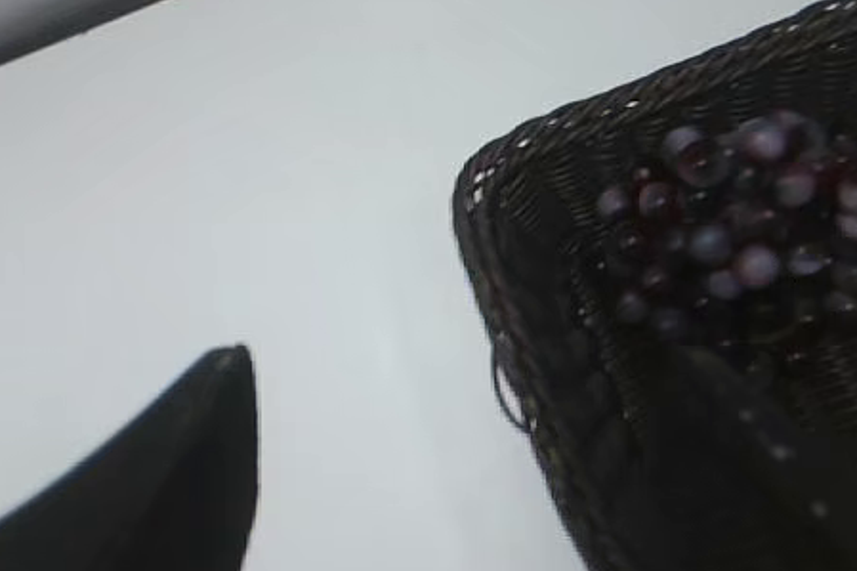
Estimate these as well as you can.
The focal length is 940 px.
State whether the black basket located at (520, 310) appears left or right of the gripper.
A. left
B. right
B. right
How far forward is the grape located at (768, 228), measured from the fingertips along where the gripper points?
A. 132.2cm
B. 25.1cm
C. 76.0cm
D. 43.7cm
B. 25.1cm
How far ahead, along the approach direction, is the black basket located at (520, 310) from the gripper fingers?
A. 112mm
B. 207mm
B. 207mm
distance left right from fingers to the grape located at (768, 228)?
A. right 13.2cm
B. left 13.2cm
A. right 13.2cm
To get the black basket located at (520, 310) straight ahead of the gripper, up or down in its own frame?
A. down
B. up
A. down
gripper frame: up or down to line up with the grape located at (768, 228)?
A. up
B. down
B. down
